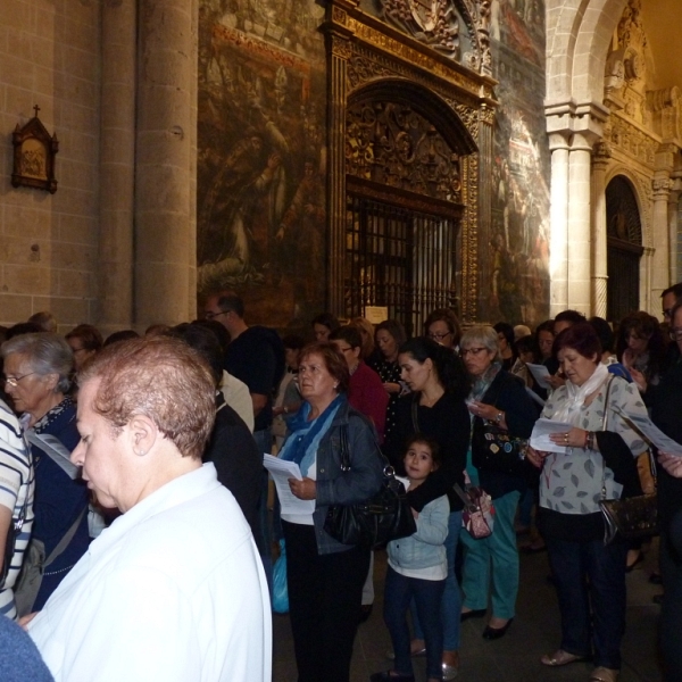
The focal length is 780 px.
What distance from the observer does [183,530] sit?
4.16 feet

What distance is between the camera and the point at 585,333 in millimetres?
3879

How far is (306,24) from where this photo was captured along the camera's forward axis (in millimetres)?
9523

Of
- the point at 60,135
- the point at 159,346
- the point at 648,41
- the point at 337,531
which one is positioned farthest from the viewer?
the point at 648,41

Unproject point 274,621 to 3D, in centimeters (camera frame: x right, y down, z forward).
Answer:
(-40, 169, 471)

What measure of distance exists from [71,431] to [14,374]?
37 centimetres

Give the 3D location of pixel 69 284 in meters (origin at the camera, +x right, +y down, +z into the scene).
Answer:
(-2.40, -0.50, 6.90)

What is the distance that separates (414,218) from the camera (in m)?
12.4

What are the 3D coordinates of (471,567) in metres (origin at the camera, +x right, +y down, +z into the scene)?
(0.78, 1.37, 4.71)

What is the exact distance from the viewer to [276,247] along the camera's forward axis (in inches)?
358

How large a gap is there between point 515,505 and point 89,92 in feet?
17.1

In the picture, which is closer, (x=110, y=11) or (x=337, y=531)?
(x=337, y=531)

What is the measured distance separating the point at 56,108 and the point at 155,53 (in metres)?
1.02

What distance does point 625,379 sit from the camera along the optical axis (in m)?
4.11

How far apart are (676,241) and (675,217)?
0.65 m

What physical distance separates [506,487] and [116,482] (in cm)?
346

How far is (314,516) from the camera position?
3266 mm

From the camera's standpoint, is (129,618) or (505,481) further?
(505,481)

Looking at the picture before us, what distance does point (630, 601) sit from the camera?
5160mm

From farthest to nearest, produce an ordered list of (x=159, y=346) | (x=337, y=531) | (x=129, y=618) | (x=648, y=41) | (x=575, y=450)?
1. (x=648, y=41)
2. (x=575, y=450)
3. (x=337, y=531)
4. (x=159, y=346)
5. (x=129, y=618)

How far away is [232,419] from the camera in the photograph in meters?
2.92

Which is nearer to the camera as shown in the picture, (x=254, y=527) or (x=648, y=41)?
(x=254, y=527)

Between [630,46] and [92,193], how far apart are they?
16642 mm
